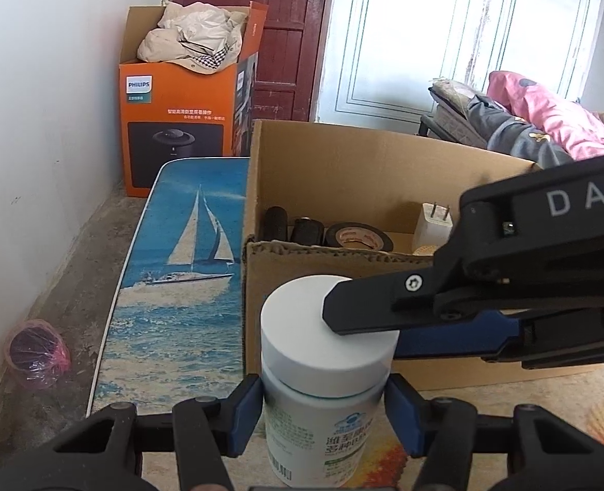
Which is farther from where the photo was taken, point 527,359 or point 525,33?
point 525,33

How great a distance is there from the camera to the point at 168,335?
0.877ft

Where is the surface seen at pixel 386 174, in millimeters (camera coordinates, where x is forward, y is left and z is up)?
(385, -85, 73)

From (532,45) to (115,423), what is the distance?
8.647 ft

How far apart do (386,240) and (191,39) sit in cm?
121.0

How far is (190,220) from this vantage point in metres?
0.402

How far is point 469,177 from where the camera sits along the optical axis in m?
0.389

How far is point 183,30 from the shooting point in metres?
1.224

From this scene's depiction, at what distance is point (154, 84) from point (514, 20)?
2.008 m

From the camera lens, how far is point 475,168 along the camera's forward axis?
385 mm

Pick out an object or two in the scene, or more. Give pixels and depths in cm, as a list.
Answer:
- white bottle (320, 429): 11.6 cm
- cardboard box (372, 166): 38.0 cm

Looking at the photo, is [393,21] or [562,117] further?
[393,21]

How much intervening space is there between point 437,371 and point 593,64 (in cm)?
344.5

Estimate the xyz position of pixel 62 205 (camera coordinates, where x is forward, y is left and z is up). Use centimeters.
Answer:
(102.7, 74.1, 14.3)

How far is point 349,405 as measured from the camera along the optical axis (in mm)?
112

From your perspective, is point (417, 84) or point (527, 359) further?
point (417, 84)

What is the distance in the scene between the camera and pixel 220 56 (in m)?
1.127

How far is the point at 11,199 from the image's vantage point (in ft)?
2.505
